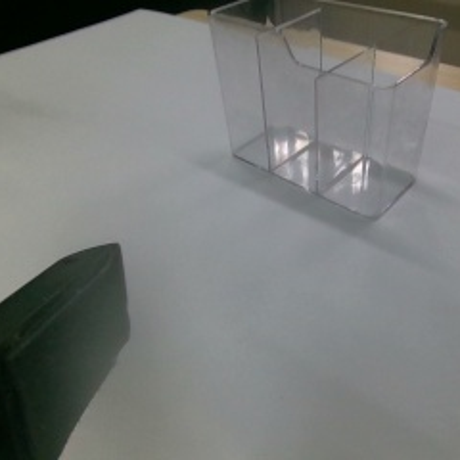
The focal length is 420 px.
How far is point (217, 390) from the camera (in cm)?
18.0
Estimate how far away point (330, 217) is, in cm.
25.8
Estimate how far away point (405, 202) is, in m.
0.264
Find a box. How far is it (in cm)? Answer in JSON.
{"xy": [324, 104], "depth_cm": 22.0}
